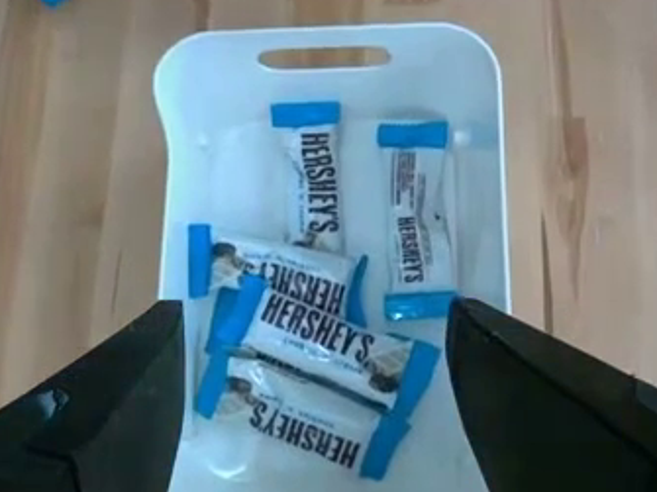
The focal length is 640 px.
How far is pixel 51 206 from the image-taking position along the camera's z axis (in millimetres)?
328

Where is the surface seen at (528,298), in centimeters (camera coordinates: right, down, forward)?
(9.2, 2.4, 30.7)

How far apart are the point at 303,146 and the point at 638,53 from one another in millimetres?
175

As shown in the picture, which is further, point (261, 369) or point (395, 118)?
point (395, 118)

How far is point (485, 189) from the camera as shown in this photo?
26.0 centimetres

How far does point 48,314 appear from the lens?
31.7 cm

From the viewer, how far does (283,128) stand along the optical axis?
0.31 meters

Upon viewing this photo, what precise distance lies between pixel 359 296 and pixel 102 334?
0.13m

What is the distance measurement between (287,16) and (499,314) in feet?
0.92

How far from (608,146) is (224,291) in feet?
0.65

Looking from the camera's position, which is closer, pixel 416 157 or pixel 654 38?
pixel 416 157

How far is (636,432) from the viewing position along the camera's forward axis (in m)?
0.07

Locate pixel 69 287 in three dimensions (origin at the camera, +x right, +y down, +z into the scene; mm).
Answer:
(-134, 21, 320)

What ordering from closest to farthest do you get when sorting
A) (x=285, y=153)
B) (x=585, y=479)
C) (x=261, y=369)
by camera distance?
(x=585, y=479) < (x=261, y=369) < (x=285, y=153)

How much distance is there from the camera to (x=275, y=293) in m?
0.29

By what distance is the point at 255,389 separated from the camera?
0.28 meters

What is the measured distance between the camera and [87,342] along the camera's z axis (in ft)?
1.03

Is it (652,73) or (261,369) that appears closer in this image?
(261,369)

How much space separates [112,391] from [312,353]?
0.696 ft

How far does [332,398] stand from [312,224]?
0.08 meters

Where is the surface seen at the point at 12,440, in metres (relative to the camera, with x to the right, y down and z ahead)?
(-0.030, 0.019, 0.059)

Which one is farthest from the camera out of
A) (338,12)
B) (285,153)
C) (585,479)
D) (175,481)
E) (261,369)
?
(338,12)

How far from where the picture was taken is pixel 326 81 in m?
0.29
